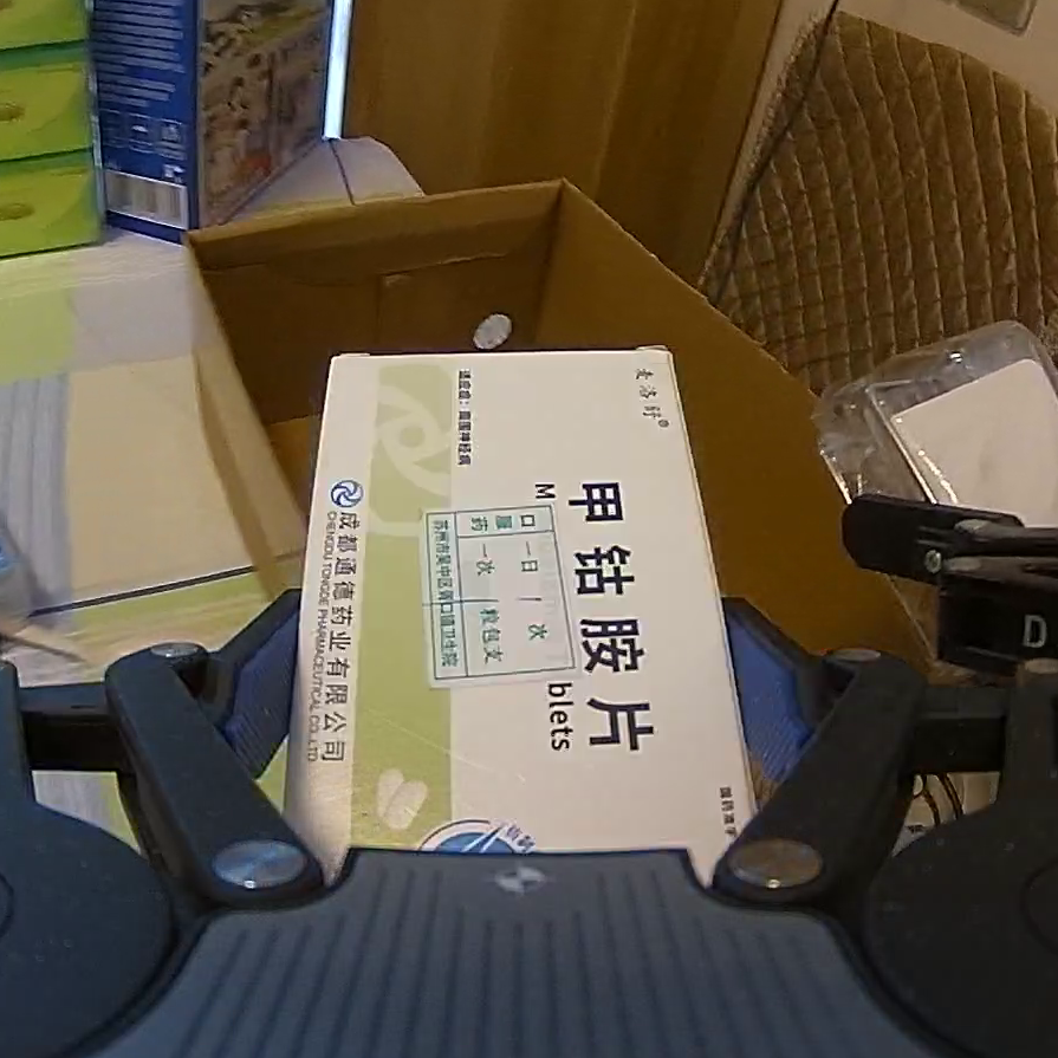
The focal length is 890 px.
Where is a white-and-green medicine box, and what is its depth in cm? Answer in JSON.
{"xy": [523, 579], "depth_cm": 14.0}
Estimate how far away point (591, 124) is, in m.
0.900
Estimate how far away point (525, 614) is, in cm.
13.6
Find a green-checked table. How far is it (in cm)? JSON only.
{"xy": [86, 377], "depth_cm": 48.5}
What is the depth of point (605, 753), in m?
0.120
